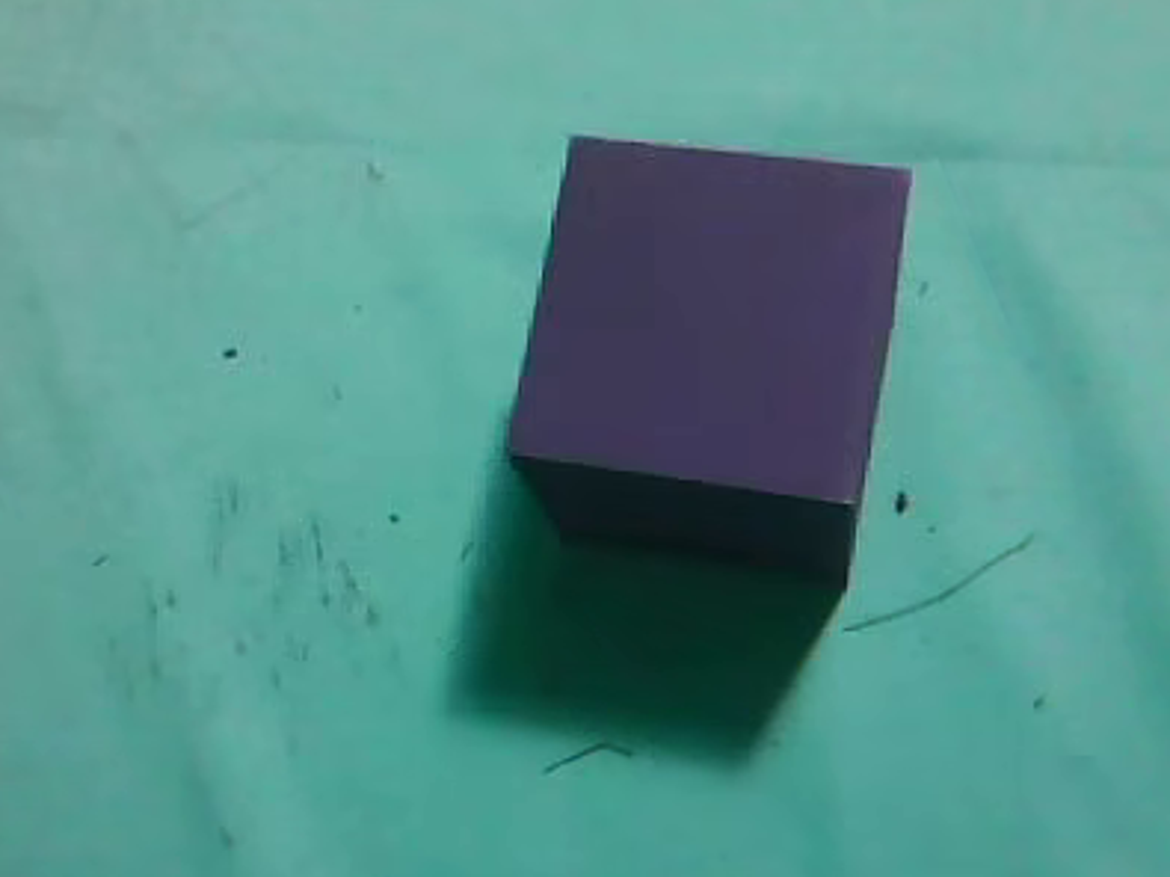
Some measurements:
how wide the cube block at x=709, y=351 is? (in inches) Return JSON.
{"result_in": 2.3}
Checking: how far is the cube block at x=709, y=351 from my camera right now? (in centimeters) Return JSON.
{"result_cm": 23.3}
